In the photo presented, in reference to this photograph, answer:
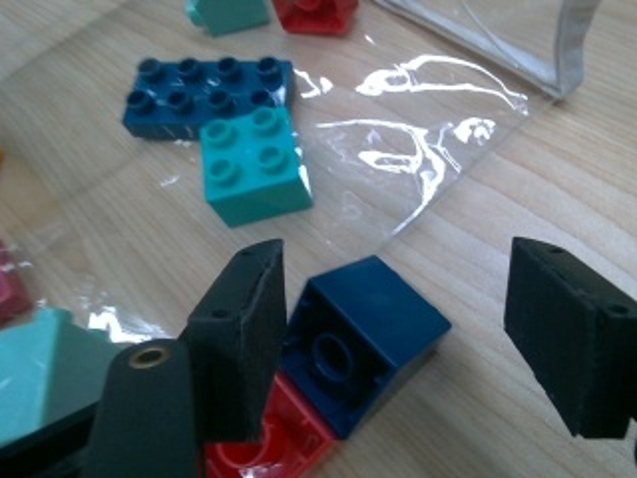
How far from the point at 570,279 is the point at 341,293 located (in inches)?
2.11

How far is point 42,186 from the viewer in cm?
18.3

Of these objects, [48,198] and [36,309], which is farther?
[48,198]

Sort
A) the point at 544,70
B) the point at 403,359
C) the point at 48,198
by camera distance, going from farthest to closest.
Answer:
the point at 48,198, the point at 544,70, the point at 403,359

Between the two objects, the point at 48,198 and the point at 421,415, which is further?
the point at 48,198

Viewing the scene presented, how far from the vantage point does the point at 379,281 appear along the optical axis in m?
0.119

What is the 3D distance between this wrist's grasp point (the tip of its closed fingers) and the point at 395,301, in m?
0.011

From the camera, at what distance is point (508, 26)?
0.530 feet

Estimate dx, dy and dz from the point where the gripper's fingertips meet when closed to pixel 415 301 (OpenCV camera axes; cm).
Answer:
(0.7, 1.1, 0.7)

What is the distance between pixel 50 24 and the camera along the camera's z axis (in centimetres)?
23.4

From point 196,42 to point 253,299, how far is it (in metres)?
0.172

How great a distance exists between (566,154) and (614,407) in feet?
0.343

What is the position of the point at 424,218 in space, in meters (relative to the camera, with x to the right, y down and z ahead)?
(0.036, -0.007, 0.144)

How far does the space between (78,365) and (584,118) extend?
0.181 m

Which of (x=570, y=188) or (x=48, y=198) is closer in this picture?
(x=570, y=188)

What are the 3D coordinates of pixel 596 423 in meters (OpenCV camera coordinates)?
(0.046, 0.031, 0.067)

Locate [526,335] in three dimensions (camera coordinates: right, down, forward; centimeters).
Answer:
(4.3, 2.0, 8.6)

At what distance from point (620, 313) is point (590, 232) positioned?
0.260 feet

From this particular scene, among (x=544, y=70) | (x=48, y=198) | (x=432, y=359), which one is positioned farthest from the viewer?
(x=48, y=198)

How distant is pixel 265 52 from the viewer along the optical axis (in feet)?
0.638

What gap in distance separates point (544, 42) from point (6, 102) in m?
0.233

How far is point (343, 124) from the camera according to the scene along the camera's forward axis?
16.8cm

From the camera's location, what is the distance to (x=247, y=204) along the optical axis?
0.145m

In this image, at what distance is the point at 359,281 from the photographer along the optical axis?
0.379 feet

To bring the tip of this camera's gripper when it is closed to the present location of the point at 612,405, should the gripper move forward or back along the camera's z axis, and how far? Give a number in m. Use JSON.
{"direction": "back", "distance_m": 0.045}

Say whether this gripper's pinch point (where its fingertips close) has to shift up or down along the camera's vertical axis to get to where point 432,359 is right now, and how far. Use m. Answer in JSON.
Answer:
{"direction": "down", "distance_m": 0.029}

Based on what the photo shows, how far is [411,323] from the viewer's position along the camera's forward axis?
4.35 inches
